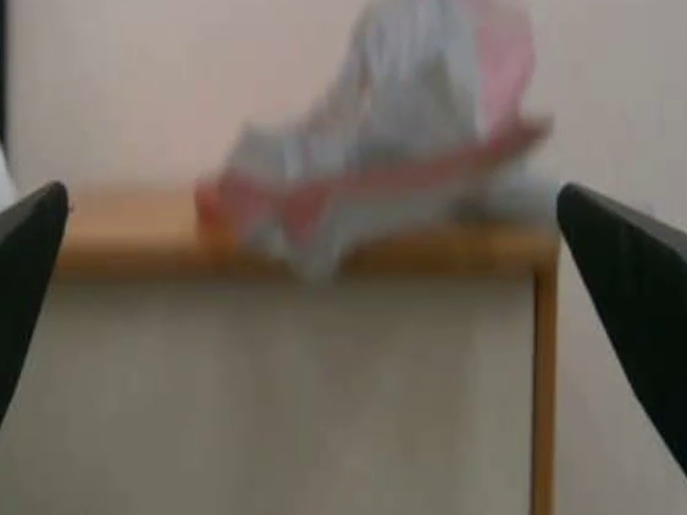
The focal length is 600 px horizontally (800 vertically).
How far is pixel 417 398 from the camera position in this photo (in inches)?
14.99

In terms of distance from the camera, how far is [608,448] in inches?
30.09

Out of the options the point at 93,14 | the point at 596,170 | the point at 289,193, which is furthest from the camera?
the point at 596,170

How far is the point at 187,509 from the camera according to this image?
14.69 inches

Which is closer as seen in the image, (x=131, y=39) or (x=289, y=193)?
(x=289, y=193)

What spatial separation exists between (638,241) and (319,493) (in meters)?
0.31

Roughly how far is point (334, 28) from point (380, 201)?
0.42m

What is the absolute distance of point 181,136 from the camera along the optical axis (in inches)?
26.01

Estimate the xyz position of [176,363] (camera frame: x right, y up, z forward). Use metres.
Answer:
(-0.101, -0.048, 0.356)

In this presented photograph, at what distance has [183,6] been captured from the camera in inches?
25.31

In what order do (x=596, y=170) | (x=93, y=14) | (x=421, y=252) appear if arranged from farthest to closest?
(x=596, y=170) → (x=93, y=14) → (x=421, y=252)

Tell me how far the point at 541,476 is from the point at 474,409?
5.7 centimetres

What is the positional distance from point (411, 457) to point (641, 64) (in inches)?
20.00

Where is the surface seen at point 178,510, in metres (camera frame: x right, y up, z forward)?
(-0.103, -0.118, 0.372)

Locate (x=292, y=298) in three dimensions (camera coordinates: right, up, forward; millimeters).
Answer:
(-31, -18, 358)

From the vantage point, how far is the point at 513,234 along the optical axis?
38.1cm

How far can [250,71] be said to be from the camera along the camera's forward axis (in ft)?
2.17

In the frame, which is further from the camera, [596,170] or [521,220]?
[596,170]

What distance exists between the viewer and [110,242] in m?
0.34

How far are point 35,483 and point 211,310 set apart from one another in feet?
0.46

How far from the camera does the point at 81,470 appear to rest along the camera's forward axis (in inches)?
14.18

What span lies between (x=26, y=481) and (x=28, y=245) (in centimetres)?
31.3

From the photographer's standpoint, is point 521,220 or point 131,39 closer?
point 521,220
